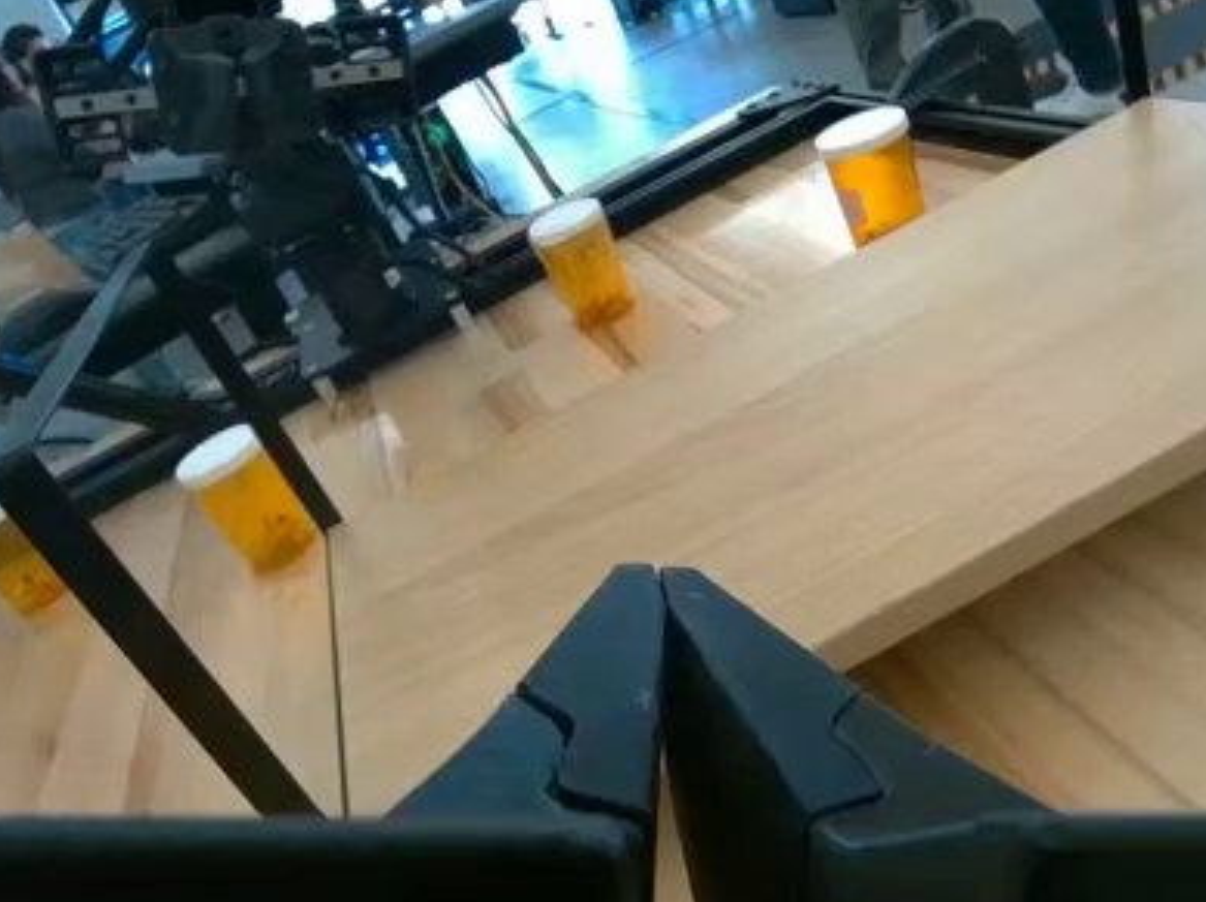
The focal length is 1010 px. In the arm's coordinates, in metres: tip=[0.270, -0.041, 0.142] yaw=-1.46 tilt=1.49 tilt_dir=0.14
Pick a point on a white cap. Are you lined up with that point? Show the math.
White cap: at (863, 131)
Where the gripper would land, going straight down: below the picture
Gap right in the picture ≈ 0.116 m
Gap up in the picture ≈ 0.425 m
Picture right, in the arm's axes = (cos(yaw), sin(yaw)) = (cos(-1.46), sin(-1.46)) = (0.111, -0.994)
Picture up, in the arm's axes = (-sin(yaw), cos(yaw)) = (0.994, 0.111)
Move = gap right · picture right + gap up · picture up = 0.116 · (0.111, -0.994) + 0.425 · (0.994, 0.111) = (0.435, -0.068) m
Goal = tip + move = (0.270, -0.041) + (0.435, -0.068) = (0.705, -0.109) m
Length of the move = √(0.435² + (-0.068)²) = 0.440 m
Lined up (within 0.02 m)? 0.440 ≥ 0.02, so no
